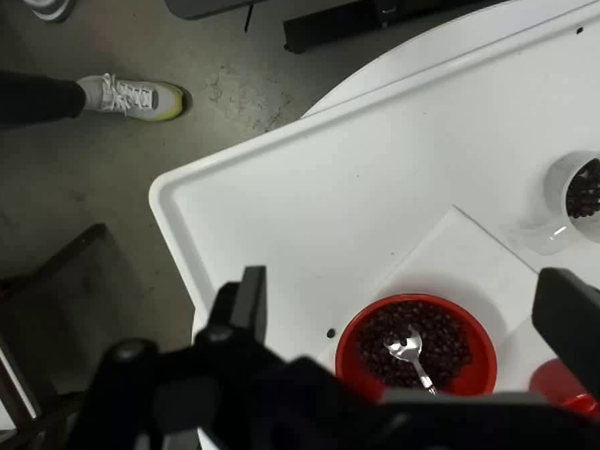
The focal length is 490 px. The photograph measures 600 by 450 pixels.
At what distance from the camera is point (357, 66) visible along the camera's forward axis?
1.356 metres

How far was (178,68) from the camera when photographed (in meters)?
1.433

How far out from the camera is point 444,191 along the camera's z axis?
53.7 cm

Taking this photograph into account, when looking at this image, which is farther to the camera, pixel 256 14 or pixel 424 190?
pixel 256 14

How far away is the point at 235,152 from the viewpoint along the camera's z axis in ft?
1.776

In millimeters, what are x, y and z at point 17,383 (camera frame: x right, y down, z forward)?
(-578, 326, 1013)

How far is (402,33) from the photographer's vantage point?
4.320 ft

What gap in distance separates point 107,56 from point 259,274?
4.930 ft

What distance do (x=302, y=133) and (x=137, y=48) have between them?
109.6 cm

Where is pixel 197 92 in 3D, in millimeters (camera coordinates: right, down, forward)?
(-297, -387, 1443)

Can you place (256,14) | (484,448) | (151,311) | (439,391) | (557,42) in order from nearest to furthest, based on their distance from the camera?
(484,448), (557,42), (439,391), (256,14), (151,311)

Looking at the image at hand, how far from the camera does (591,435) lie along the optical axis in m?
0.077

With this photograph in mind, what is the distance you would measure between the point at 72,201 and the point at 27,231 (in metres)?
0.198

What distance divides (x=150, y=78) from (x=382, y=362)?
3.886ft

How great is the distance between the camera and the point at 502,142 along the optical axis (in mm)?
516

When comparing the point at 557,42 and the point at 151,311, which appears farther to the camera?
the point at 151,311

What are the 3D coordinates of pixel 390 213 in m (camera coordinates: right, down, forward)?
(0.101, -0.012, 0.552)

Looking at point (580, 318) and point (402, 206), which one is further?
point (402, 206)

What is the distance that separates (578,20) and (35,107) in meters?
1.083

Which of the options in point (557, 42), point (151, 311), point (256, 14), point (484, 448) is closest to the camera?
point (484, 448)

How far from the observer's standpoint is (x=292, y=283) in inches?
23.22

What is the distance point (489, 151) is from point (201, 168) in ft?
1.027

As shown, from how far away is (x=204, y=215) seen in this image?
1.931 ft
